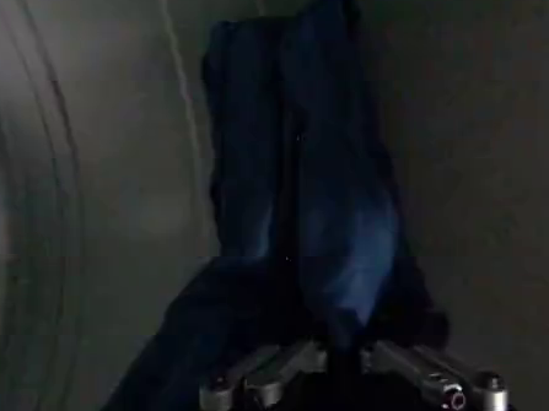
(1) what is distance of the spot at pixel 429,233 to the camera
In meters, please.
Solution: Its depth is about 0.183 m.
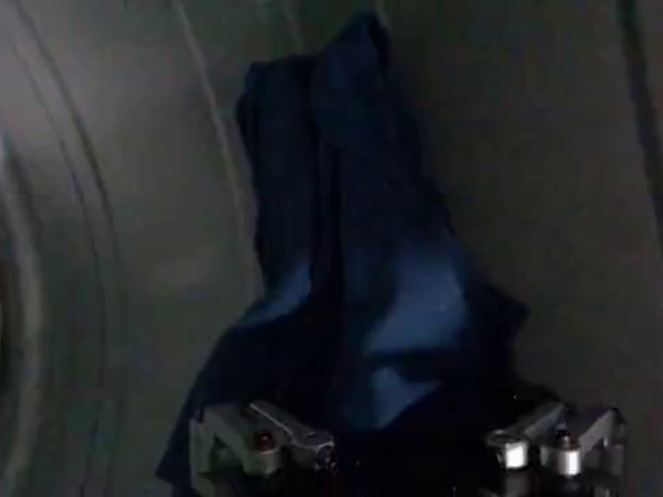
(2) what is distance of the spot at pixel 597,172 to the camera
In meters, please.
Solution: Its depth is about 0.165 m.
